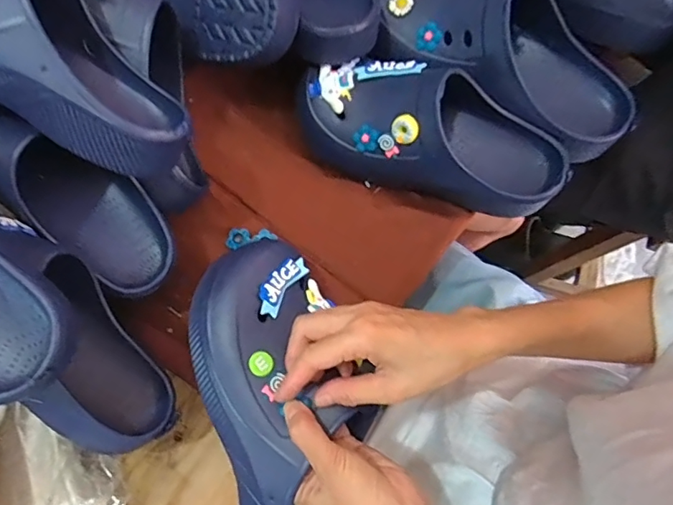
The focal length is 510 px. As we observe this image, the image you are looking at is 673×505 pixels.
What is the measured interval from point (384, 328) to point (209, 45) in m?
0.319

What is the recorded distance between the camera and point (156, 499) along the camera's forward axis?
438 mm

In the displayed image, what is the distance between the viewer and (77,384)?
0.384 m

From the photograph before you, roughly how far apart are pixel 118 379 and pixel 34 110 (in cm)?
21.6

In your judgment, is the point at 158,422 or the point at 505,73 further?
the point at 505,73

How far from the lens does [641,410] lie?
1.060ft

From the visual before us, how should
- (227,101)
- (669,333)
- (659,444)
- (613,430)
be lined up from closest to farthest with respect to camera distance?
(659,444)
(613,430)
(669,333)
(227,101)

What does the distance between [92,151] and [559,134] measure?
42.7 cm

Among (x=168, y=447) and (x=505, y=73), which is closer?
(x=168, y=447)

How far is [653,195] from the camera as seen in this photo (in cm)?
62.1

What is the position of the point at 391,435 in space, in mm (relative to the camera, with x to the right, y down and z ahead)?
(59, 203, 560)

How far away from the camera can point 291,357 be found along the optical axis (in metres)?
0.368

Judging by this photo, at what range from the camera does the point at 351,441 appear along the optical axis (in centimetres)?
39.4

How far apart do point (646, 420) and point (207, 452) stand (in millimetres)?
342

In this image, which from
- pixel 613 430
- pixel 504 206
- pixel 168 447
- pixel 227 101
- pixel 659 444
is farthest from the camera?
pixel 227 101

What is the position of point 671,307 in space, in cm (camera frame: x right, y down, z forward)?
(24.3, 4.2, 39.8)

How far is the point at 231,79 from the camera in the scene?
56.7cm

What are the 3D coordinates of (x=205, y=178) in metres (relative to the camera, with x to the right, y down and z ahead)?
(-0.138, -0.076, 0.522)

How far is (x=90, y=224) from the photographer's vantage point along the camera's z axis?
1.369 feet

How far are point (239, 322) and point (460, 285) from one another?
1.015ft

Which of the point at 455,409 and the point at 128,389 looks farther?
the point at 455,409

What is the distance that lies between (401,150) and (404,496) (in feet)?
0.970

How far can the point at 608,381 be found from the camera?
50.1 cm
